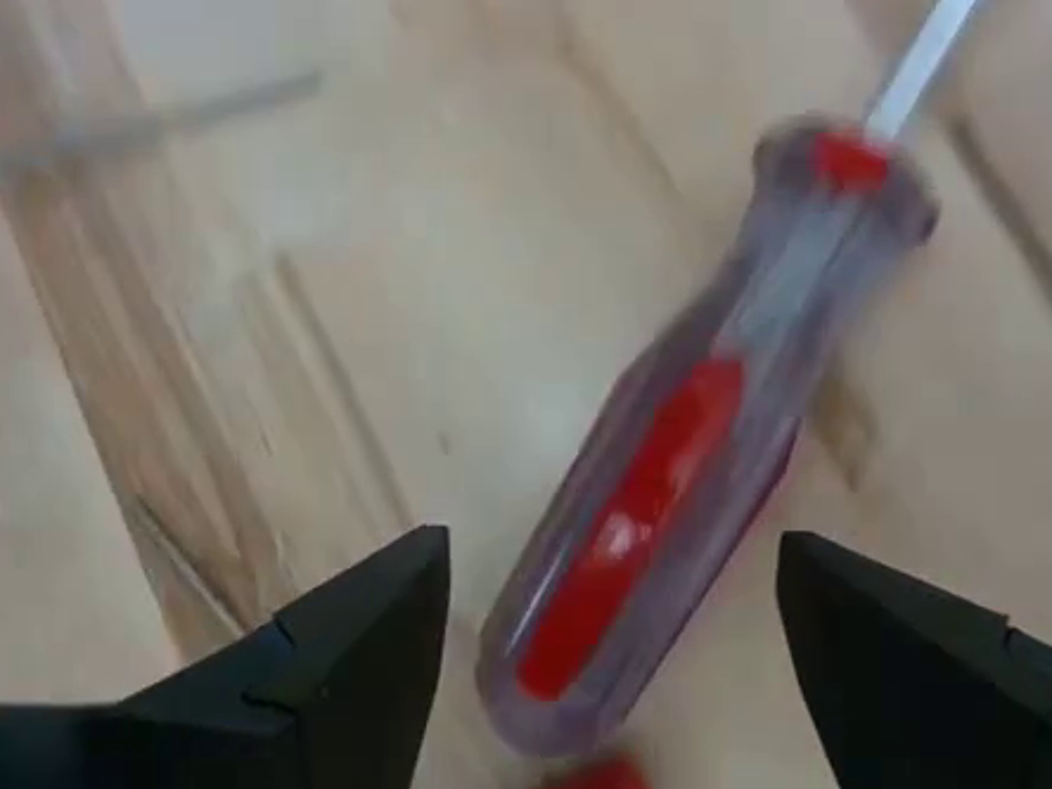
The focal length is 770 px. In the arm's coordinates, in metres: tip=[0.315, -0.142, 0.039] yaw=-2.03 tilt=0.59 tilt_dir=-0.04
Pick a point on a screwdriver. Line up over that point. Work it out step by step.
Screwdriver: pixel (695, 451)
Spot straight below the gripper: (624, 567)
Offset right in the image ≈ 0.011 m
Offset up in the image ≈ 0.018 m
Image right, in the arm's axes = (cos(yaw), sin(yaw)) = (cos(-2.03), sin(-2.03)) = (-0.443, -0.896)
Image up, in the arm's axes = (-sin(yaw), cos(yaw)) = (0.896, -0.443)
Move = offset right × image right + offset up × image up = 0.011 × (-0.443, -0.896) + 0.018 × (0.896, -0.443) = (0.011, -0.018) m
Target = tip + move = (0.315, -0.142) + (0.011, -0.018) = (0.326, -0.160) m
Distance to move = √(0.011² + (-0.018)²) = 0.021 m
Lined up before moving (within 0.02 m)? 0.021 ≥ 0.02, so no
